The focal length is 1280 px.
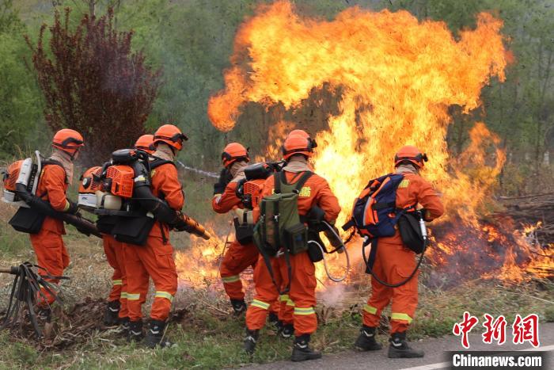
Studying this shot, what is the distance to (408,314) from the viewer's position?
12586mm

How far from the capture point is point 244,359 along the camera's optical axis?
40.4 ft

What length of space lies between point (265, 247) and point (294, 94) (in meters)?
7.13

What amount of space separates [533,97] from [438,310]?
22.9 m

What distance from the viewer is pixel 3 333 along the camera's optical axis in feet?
44.1

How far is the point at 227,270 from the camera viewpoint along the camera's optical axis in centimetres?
1525

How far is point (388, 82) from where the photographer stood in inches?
748

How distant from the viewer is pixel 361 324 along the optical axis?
1466 centimetres

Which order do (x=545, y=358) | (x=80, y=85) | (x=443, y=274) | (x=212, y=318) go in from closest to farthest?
(x=545, y=358) < (x=212, y=318) < (x=443, y=274) < (x=80, y=85)

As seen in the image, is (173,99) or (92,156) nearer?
(92,156)

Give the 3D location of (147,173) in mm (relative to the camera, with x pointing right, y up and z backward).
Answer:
(-1359, 125, -13422)

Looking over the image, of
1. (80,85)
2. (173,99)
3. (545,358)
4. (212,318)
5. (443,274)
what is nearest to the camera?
(545,358)

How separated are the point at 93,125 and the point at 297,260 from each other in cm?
1580

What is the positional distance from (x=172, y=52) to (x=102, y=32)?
62.1ft

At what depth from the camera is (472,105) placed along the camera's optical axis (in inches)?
790

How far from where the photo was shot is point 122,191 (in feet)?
42.8

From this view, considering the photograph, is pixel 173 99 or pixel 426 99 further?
pixel 173 99

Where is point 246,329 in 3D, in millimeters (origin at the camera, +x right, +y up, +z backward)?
(-302, -1428, -12672)

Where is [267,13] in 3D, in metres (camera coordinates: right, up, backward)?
(-0.14, 2.68, -20.02)

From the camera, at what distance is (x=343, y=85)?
19703 mm

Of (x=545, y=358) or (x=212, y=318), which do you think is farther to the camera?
(x=212, y=318)

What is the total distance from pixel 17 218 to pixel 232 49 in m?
36.6

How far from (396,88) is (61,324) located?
23.6ft
